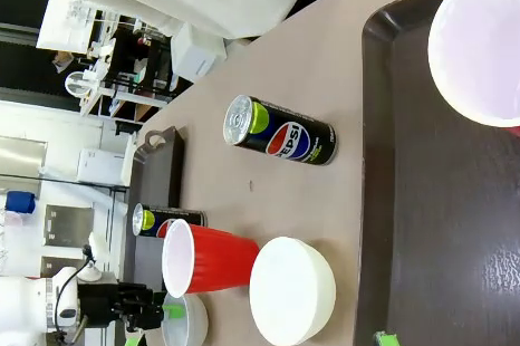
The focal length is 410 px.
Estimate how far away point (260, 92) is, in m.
0.564
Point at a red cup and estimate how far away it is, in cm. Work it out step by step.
Position in the image: (206, 259)
Opposite edges: (198, 291), (215, 230)
Apparent size = sqrt((215 - 198)^2 + (291 - 230)^2) = 63 px
Real size: about 7.7 cm
Distance from the camera = focal length * real size / apparent size = 410 * 7.7 / 63 = 50.1 cm
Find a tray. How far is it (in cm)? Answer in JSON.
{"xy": [484, 256], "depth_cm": 27.2}
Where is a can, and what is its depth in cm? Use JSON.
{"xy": [258, 125], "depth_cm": 36.6}
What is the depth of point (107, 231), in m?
4.638
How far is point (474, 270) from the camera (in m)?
0.279
